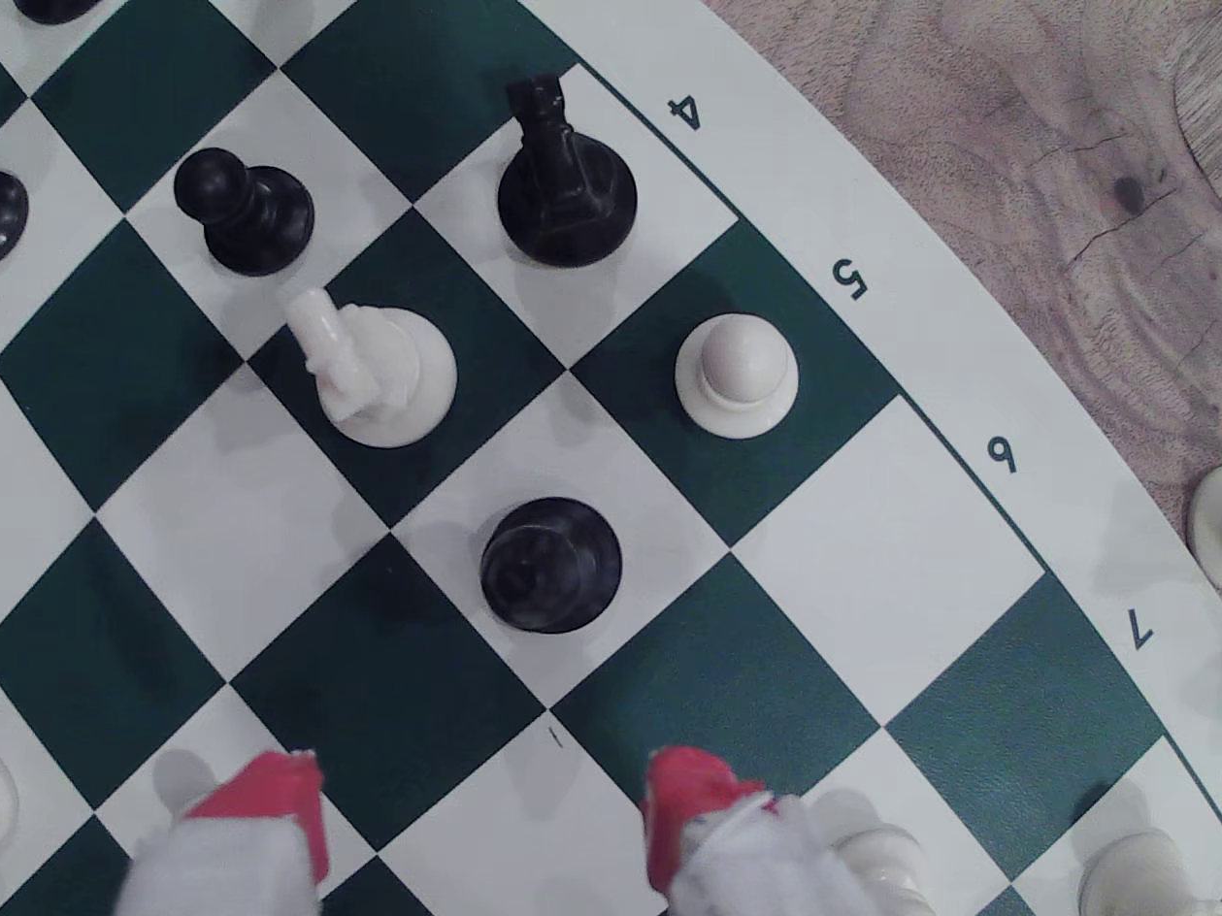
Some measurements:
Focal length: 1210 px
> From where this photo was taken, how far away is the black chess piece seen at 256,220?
Roughly 17.7 cm
